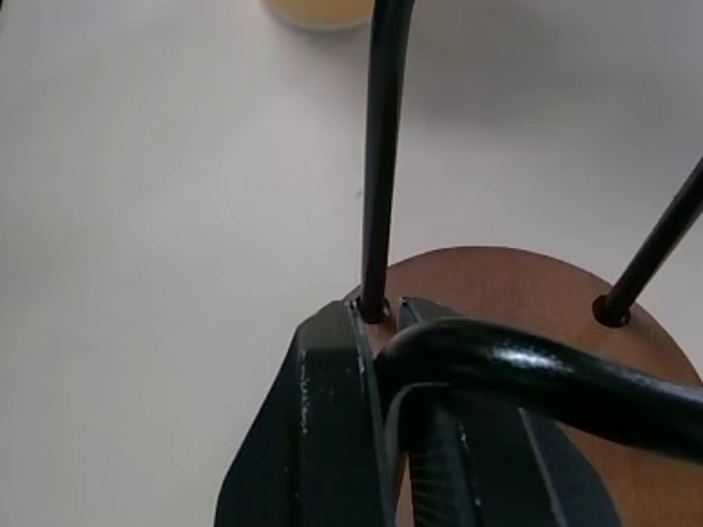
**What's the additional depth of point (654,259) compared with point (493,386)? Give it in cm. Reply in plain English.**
Measured from the camera, point (654,259) sits behind point (493,386) by 8.3 cm.

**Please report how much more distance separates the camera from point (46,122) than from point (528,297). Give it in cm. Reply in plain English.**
The offset in depth of point (46,122) relative to point (528,297) is 4.4 cm.

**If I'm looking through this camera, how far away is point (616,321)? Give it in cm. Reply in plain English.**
In camera coordinates, point (616,321) has a depth of 18.4 cm.

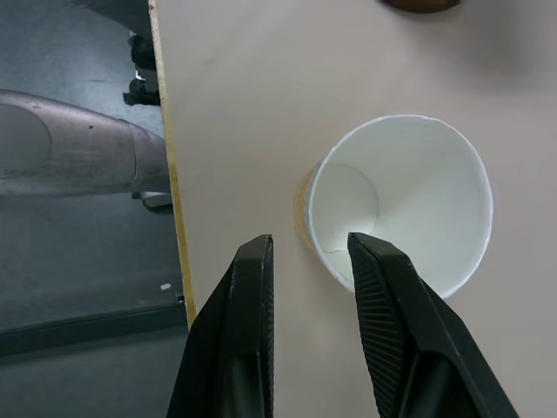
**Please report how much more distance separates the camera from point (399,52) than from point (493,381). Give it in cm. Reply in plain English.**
The offset in depth of point (399,52) relative to point (493,381) is 15.4 cm.

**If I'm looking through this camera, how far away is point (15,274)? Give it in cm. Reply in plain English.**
In camera coordinates, point (15,274) has a depth of 82.8 cm.

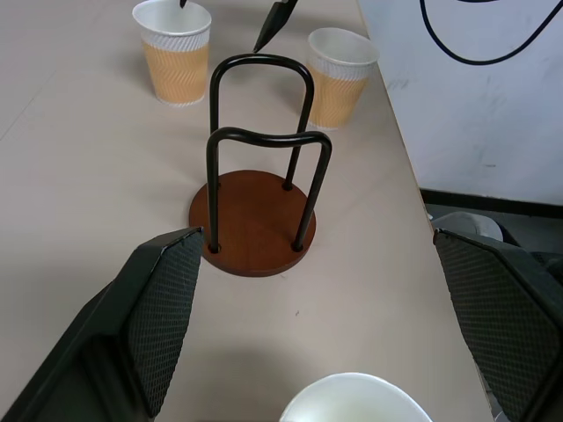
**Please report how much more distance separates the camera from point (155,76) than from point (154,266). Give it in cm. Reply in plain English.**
The offset in depth of point (155,76) relative to point (154,266) is 27.8 cm.

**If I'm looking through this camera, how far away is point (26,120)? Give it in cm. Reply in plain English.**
In camera coordinates, point (26,120) has a depth of 33.0 cm.

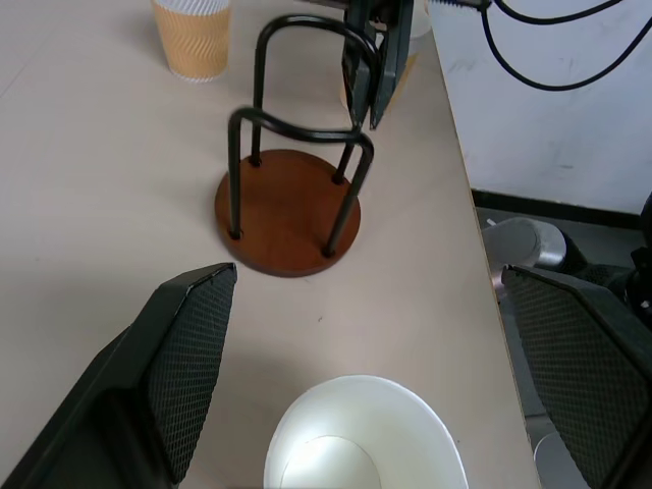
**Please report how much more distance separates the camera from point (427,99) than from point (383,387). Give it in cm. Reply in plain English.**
The offset in depth of point (427,99) relative to point (383,387) is 24.6 cm.

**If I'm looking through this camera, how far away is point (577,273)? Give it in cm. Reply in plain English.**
In camera coordinates, point (577,273) has a depth of 42.6 cm.

